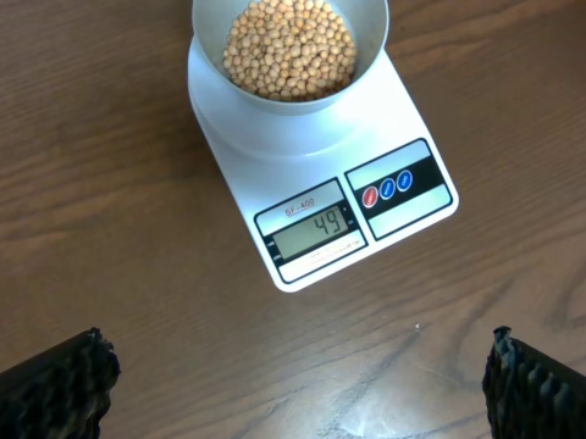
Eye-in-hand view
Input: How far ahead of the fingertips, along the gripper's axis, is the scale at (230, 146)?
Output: around 209 millimeters
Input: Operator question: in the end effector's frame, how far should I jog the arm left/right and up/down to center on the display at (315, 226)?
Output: right 9 millimeters and down 57 millimeters
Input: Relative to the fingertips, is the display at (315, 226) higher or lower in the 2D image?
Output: higher
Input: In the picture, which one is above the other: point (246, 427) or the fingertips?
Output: the fingertips
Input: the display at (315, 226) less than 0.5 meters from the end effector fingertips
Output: yes
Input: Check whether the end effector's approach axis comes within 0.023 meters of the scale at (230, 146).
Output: no
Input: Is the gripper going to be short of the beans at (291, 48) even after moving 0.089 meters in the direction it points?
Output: yes
